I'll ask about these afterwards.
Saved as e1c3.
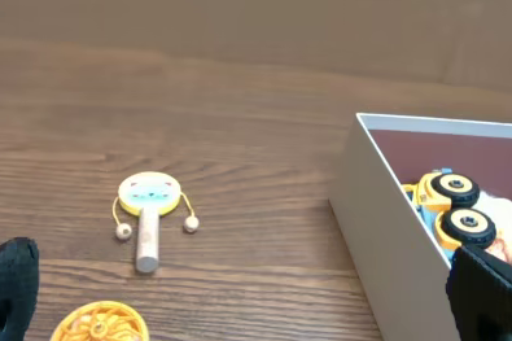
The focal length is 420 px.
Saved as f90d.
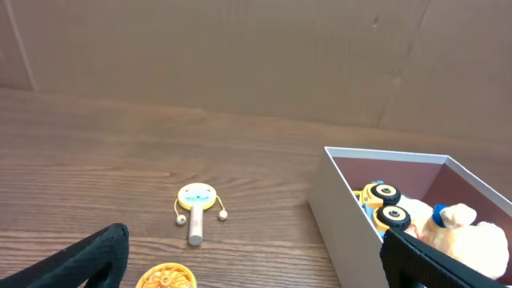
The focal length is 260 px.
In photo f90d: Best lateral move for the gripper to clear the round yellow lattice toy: right.
